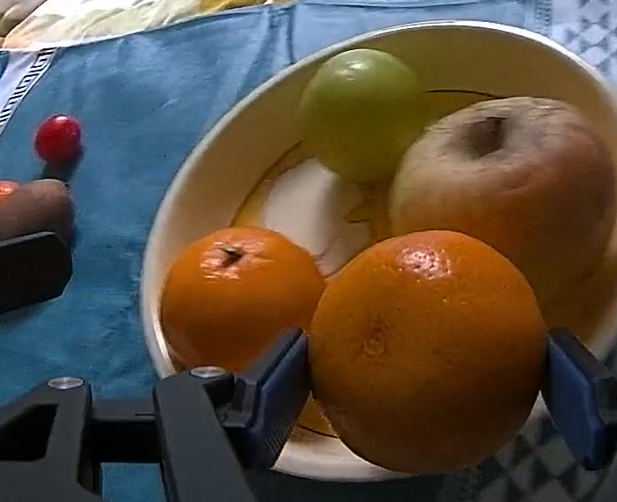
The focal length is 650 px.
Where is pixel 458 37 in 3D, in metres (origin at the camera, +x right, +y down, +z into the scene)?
(0.064, -0.093, 0.271)

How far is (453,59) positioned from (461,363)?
0.643 ft

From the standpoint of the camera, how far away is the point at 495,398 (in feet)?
0.38

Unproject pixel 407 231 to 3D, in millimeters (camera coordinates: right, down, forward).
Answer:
(31, -6, 204)

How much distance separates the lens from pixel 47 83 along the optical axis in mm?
486

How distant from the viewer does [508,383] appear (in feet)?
0.38

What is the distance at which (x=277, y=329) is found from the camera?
213 millimetres

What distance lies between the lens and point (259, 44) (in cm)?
38.1

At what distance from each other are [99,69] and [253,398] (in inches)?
16.19

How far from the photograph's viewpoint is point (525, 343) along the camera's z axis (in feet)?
0.39

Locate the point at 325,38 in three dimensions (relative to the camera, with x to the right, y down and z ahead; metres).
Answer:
(0.008, -0.120, 0.359)

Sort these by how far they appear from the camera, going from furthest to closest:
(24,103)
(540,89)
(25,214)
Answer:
1. (24,103)
2. (25,214)
3. (540,89)

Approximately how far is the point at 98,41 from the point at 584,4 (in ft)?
1.20

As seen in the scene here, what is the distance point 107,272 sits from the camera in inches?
12.81

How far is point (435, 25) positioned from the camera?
0.902ft

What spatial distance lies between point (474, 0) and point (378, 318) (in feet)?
0.87

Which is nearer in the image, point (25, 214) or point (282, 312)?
point (282, 312)

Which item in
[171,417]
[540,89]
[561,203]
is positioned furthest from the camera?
[540,89]

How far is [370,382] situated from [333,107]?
15.7 cm

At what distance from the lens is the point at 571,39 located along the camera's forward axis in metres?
0.29

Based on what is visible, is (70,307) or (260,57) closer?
(70,307)

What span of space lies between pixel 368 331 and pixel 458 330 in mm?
17

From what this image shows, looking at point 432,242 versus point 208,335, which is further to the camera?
point 208,335
